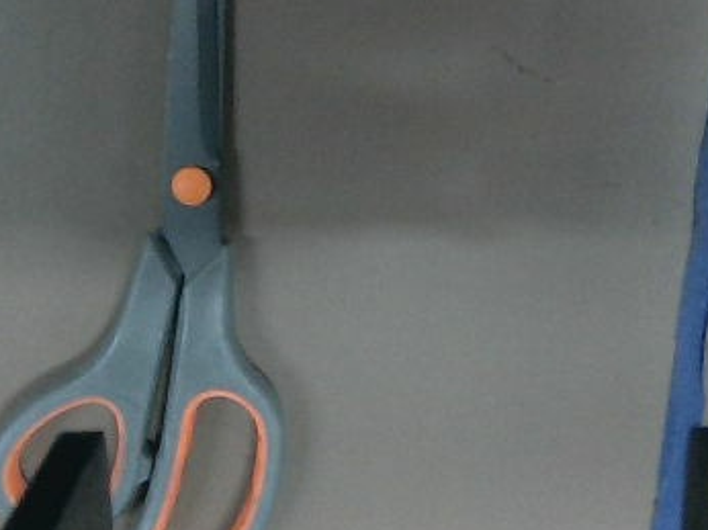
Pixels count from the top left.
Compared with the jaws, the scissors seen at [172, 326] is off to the left.
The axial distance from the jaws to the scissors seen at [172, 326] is 0.086 meters.
